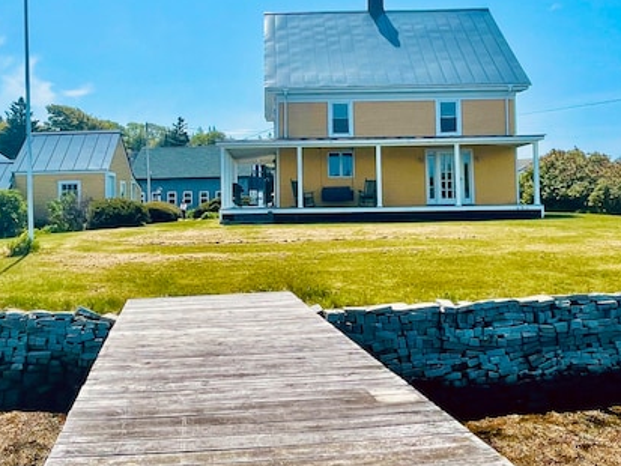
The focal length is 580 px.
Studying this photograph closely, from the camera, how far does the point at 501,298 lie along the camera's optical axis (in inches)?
383

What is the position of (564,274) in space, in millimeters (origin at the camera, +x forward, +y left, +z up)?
(11366, -4738, -744)

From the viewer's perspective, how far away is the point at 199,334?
6791 mm

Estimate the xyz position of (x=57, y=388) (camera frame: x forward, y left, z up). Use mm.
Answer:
(8686, 3800, -2330)

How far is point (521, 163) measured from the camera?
174 ft

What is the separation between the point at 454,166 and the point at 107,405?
20.3 metres

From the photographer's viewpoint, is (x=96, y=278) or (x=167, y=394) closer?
(x=167, y=394)

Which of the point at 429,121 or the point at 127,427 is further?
the point at 429,121

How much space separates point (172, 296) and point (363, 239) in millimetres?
7430

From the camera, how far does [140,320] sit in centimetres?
757

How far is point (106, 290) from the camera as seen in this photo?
10189 millimetres

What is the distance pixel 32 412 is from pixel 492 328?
6.88m

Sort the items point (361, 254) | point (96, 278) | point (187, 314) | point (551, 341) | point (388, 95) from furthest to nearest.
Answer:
point (388, 95), point (361, 254), point (96, 278), point (551, 341), point (187, 314)

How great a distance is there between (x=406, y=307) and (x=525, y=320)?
1.89 m

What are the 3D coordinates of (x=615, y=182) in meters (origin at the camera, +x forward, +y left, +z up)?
(26.79, -13.53, 2.31)

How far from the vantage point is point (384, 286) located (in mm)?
10398

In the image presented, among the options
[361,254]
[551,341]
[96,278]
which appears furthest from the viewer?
[361,254]

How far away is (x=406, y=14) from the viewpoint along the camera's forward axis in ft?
90.3

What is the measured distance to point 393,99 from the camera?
79.8ft

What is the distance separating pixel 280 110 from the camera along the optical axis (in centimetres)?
2396

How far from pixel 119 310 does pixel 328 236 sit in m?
8.19

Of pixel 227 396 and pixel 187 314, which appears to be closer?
pixel 227 396

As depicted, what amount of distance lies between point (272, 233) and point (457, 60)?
13.3m
